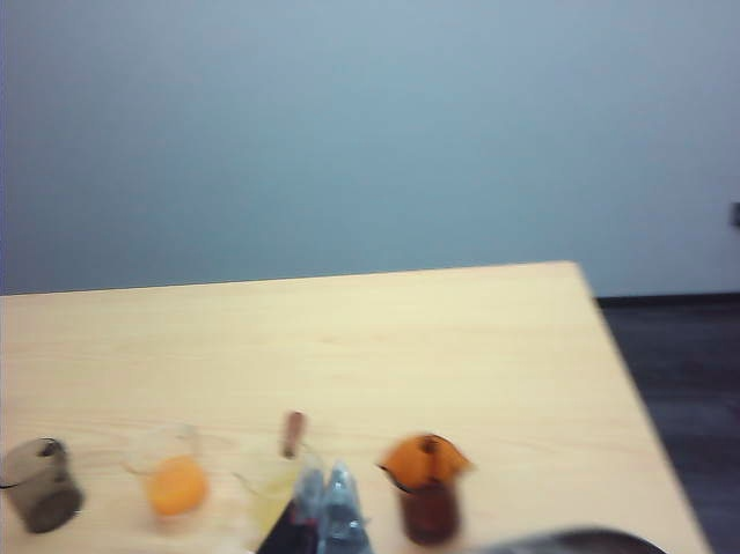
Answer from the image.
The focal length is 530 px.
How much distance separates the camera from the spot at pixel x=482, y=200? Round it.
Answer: 1.8m
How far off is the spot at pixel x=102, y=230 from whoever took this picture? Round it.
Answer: 2.0m
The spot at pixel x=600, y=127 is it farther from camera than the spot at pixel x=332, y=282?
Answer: yes
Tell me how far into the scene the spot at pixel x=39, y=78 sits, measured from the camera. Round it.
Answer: 1.8m
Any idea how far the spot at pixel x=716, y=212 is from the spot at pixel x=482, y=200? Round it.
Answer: 0.8m
